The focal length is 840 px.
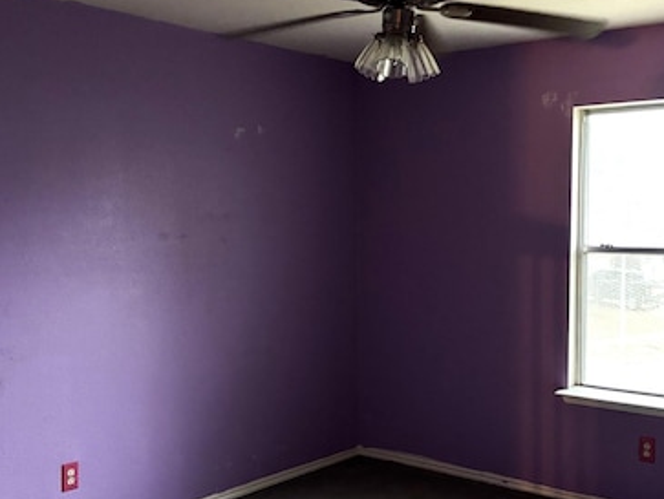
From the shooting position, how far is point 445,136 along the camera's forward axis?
14.5 feet

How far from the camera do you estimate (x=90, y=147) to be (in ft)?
11.9

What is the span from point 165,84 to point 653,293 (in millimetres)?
2437

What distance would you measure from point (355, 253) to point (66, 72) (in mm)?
1944

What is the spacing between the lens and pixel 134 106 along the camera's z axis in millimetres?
3760

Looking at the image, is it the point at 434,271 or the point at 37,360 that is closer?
the point at 37,360

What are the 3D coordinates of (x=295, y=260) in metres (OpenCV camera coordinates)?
(-0.19, 0.06, 4.51)

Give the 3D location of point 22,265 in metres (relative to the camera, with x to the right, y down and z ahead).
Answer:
(-1.20, 0.07, 3.42)

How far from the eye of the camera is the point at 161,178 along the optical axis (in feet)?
12.7

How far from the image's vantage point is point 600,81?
3.83 meters

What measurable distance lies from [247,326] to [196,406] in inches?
18.9

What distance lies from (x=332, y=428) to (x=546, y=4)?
2607mm

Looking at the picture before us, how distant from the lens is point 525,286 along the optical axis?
413 cm

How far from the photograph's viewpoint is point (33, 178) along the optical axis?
3440 millimetres

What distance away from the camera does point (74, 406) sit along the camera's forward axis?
3.59m

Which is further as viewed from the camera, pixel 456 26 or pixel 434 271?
pixel 434 271

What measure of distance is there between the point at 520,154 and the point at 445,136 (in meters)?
0.46

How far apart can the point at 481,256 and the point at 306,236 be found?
960 mm

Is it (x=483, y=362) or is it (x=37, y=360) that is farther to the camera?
(x=483, y=362)

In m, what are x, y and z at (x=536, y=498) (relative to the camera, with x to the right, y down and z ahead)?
(1.01, 1.23, 4.04)

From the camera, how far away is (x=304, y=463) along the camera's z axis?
458 cm
